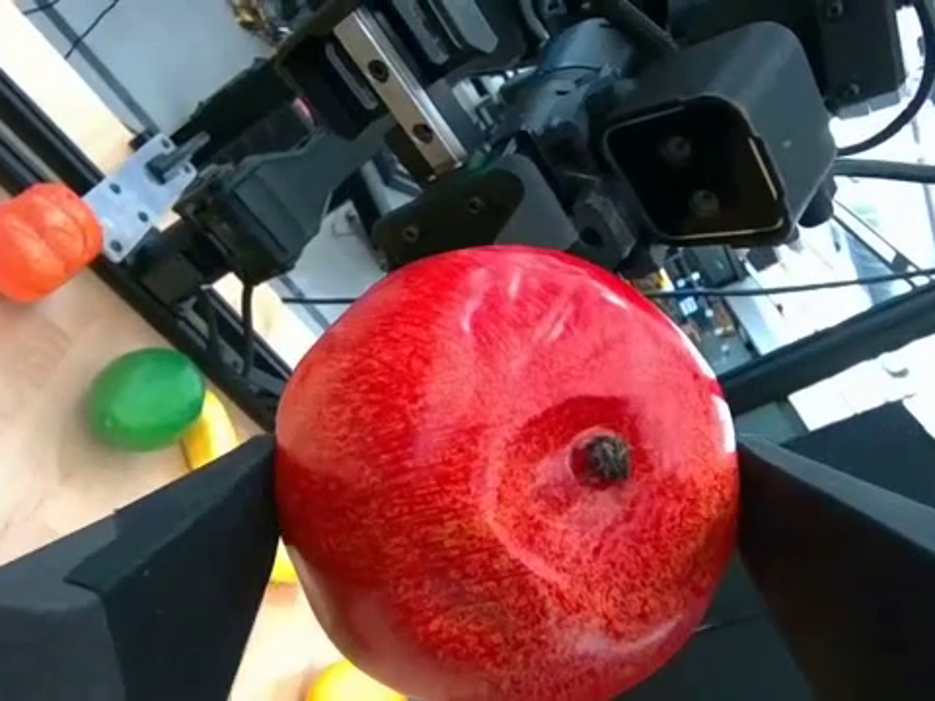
The distance from the gripper fingertips to the large round red fruit is what (centimeters)? No need to be exact.
3
